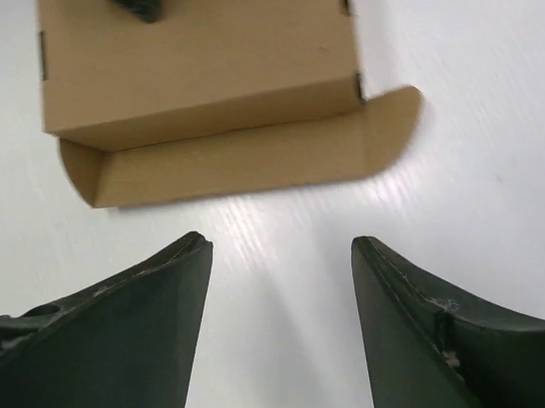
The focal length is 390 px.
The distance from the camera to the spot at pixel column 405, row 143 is twenty-three centimetres.
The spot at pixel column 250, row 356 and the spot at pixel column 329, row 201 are eleven centimetres apart.
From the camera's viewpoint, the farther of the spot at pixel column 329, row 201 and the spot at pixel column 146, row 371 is the spot at pixel column 329, row 201.
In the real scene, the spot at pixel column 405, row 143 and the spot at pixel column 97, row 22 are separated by nineteen centimetres, point to point.
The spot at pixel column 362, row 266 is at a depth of thirteen centimetres.
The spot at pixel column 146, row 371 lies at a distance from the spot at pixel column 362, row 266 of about seven centimetres.
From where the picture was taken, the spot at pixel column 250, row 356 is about twenty-six centimetres away.
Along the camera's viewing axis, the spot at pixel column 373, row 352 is twelve centimetres out.
